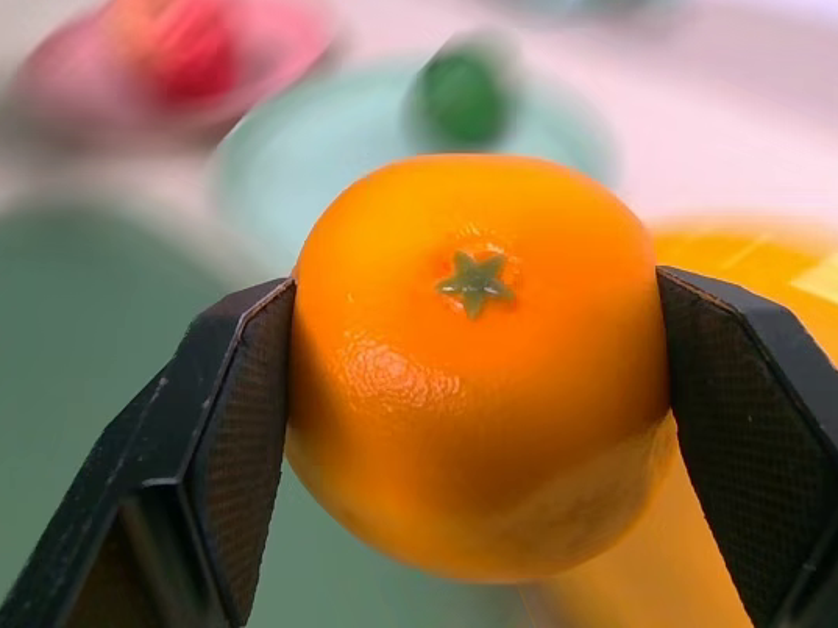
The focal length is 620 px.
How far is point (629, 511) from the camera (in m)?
0.090
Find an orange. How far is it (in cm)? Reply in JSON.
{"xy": [481, 428], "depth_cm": 8.0}
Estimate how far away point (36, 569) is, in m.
0.054
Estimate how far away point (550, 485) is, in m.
0.081
